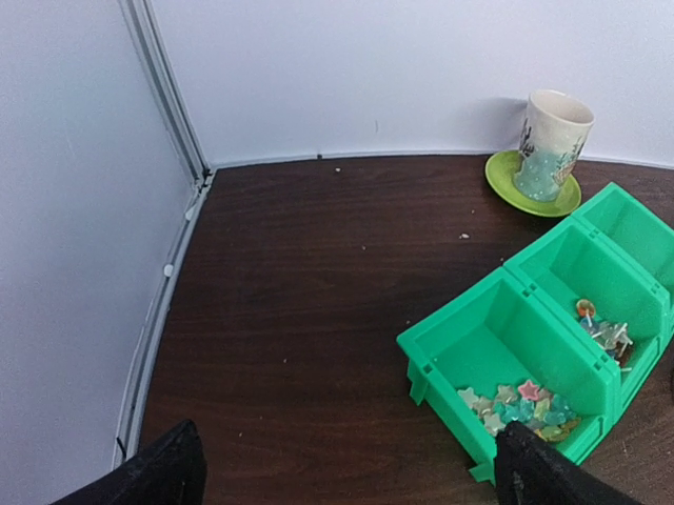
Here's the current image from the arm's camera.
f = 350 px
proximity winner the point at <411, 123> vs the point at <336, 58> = point at <336, 58>
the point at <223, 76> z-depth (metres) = 0.45
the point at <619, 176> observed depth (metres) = 0.49
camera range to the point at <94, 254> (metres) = 0.32
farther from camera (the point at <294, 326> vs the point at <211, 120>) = point at <211, 120>
